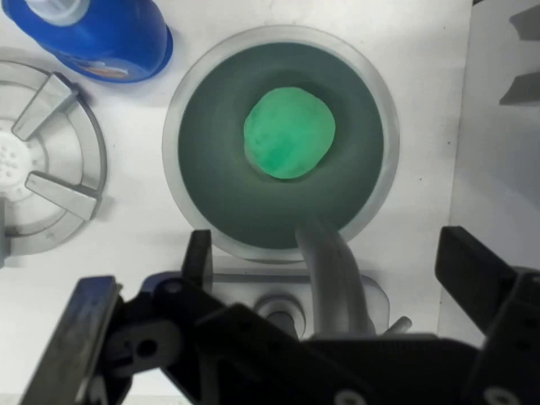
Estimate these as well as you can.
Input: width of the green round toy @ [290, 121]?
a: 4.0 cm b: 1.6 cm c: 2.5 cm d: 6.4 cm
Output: d
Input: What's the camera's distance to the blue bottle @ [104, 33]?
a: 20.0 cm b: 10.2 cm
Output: a
